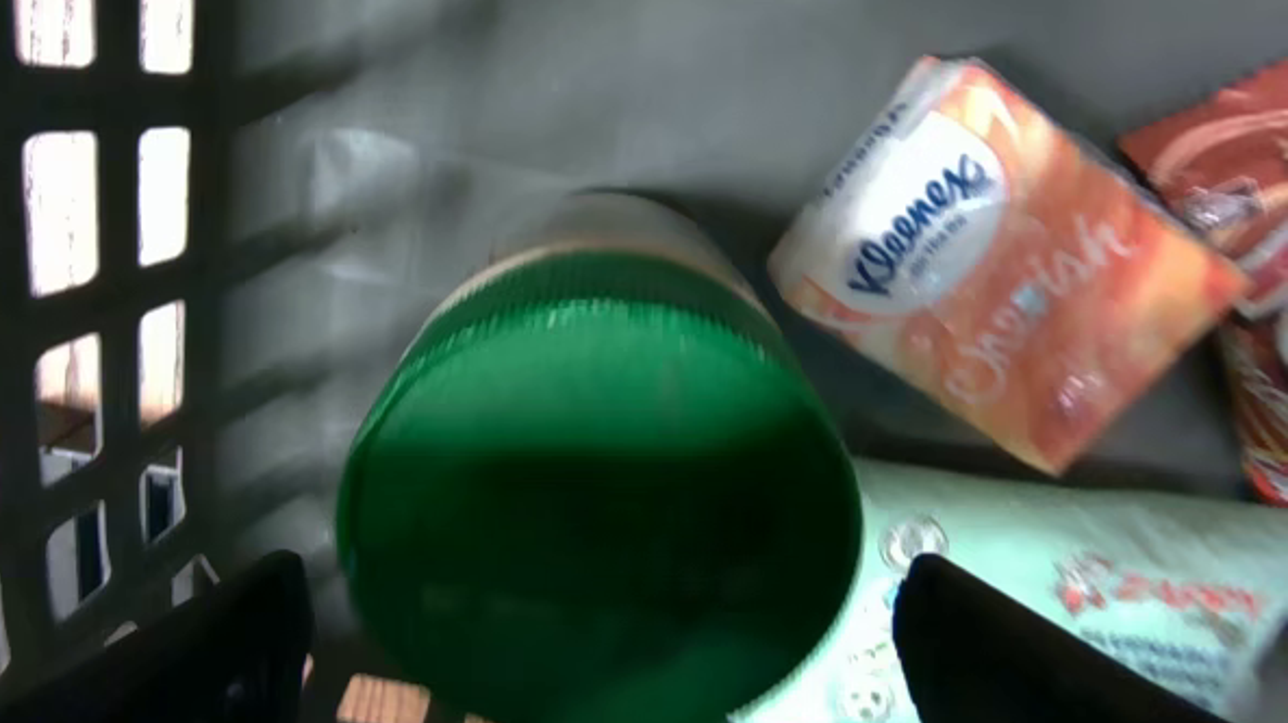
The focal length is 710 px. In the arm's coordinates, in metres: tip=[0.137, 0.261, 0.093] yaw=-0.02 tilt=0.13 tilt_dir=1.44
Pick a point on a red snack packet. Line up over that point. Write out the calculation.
Red snack packet: at (1208, 155)
Where the gripper would land: (591, 593)
Gap right in the picture ≈ 0.121 m
Gap up in the picture ≈ 0.055 m
Picture right, in the arm's axes = (cos(yaw), sin(yaw)) = (cos(-0.02), sin(-0.02)) = (1.000, -0.020)
Picture up, in the arm's axes = (-sin(yaw), cos(yaw)) = (0.020, 1.000)
Move = gap right × picture right + gap up × picture up = 0.121 × (1.000, -0.020) + 0.055 × (0.020, 1.000) = (0.122, 0.053) m
Target = tip + move = (0.137, 0.261) + (0.122, 0.053) = (0.259, 0.314) m
Length of the move = √(0.122² + 0.053²) = 0.133 m
Lined up already (within 0.02 m)? 0.133 ≥ 0.02, so no
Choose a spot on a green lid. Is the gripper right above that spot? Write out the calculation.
Green lid: at (600, 498)
Where the gripper would land: (591, 593)
Gap right in the picture ≈ 0.001 m
Gap up in the picture ≈ 0.019 m
Picture right, in the arm's axes = (cos(yaw), sin(yaw)) = (cos(-0.02), sin(-0.02)) = (1.000, -0.020)
Picture up, in the arm's axes = (-sin(yaw), cos(yaw)) = (0.020, 1.000)
Move = gap right × picture right + gap up × picture up = 0.001 × (1.000, -0.020) + 0.019 × (0.020, 1.000) = (0.001, 0.019) m
Target = tip + move = (0.137, 0.261) + (0.001, 0.019) = (0.138, 0.280) m
Length of the move = √(0.001² + 0.019²) = 0.019 m
Lined up (within 0.02 m)? 0.019 < 0.02, so yes
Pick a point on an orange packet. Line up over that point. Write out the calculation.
Orange packet: at (980, 257)
Where the gripper would land: (591, 593)
Gap right in the picture ≈ 0.071 m
Gap up in the picture ≈ 0.037 m
Picture right, in the arm's axes = (cos(yaw), sin(yaw)) = (cos(-0.02), sin(-0.02)) = (1.000, -0.020)
Picture up, in the arm's axes = (-sin(yaw), cos(yaw)) = (0.020, 1.000)
Move = gap right × picture right + gap up × picture up = 0.071 × (1.000, -0.020) + 0.037 × (0.020, 1.000) = (0.072, 0.036) m
Target = tip + move = (0.137, 0.261) + (0.072, 0.036) = (0.209, 0.297) m
Length of the move = √(0.072² + 0.036²) = 0.080 m
Lined up already (within 0.02 m)? 0.080 ≥ 0.02, so no
